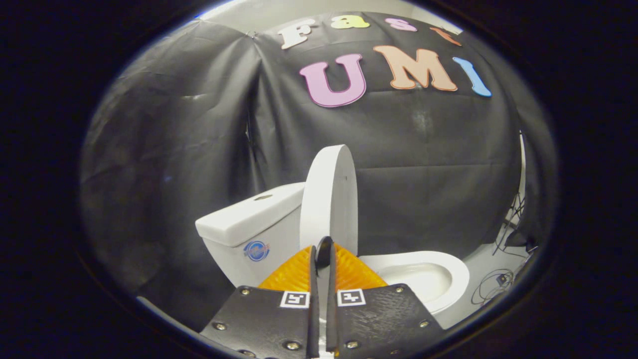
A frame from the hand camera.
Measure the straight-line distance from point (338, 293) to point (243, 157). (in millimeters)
It comes to 687 mm.

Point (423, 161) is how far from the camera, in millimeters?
Approximately 591 mm.

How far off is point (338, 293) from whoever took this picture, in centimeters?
6.8 cm, roughly.

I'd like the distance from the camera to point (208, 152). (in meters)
That's 0.482 m.

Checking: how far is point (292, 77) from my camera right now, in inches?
Estimated at 27.1 in.

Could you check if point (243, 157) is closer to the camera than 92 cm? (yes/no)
Yes

